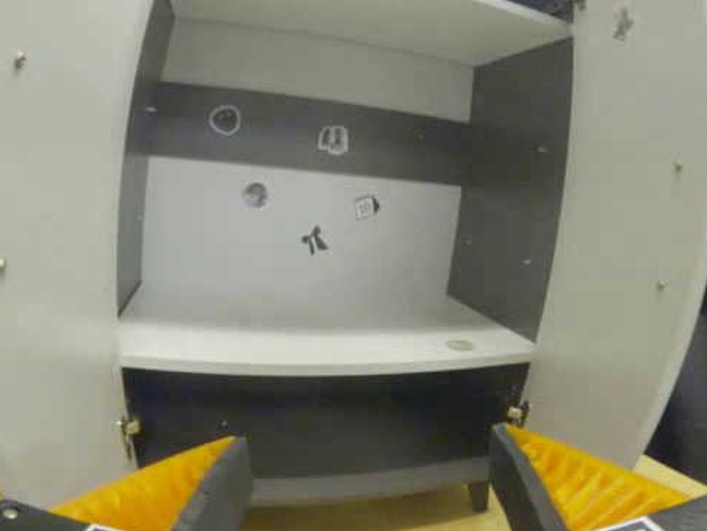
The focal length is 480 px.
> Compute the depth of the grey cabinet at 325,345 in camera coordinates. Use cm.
53.9 cm.
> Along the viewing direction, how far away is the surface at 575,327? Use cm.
The depth is 47.6 cm.
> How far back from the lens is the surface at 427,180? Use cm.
About 77.2 cm.
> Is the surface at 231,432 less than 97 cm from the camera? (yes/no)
yes
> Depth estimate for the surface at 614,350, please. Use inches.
Roughly 16.0 in.
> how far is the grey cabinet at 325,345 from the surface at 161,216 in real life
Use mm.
Around 337 mm, point to point.
